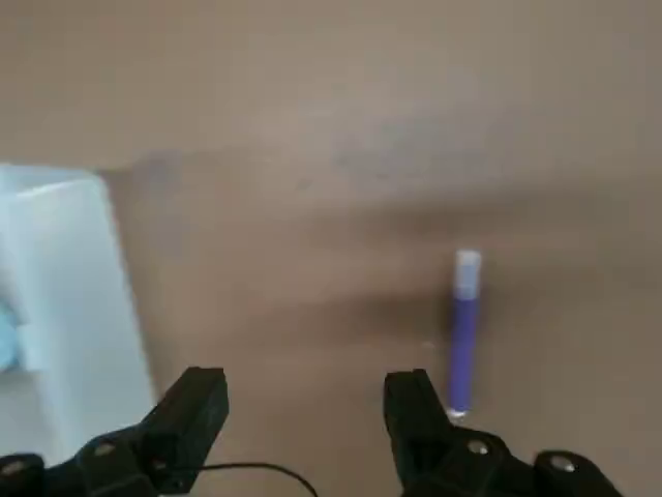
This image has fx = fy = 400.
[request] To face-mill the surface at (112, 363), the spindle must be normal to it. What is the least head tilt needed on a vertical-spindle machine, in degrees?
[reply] 0 deg
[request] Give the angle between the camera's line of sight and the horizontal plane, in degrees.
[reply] 75 deg
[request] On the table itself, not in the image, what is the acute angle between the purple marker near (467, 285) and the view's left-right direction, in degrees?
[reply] 89 deg
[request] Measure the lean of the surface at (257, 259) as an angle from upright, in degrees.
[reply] 90 deg
